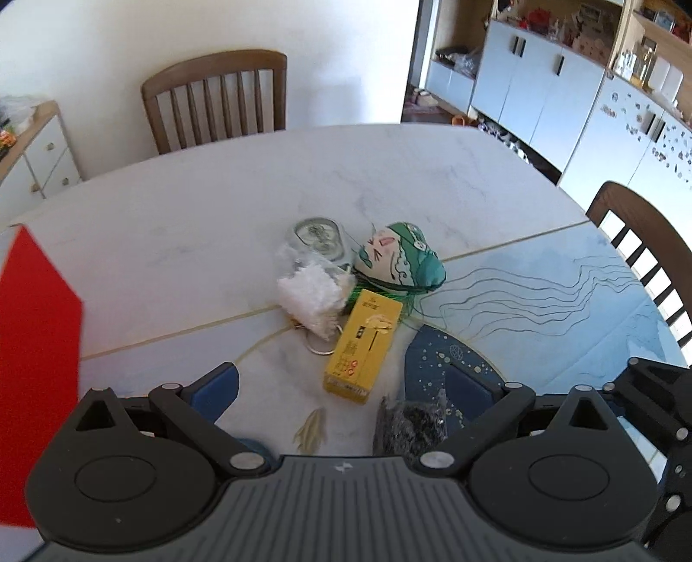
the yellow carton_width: 1.2 in.
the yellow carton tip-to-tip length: 2.9 in.
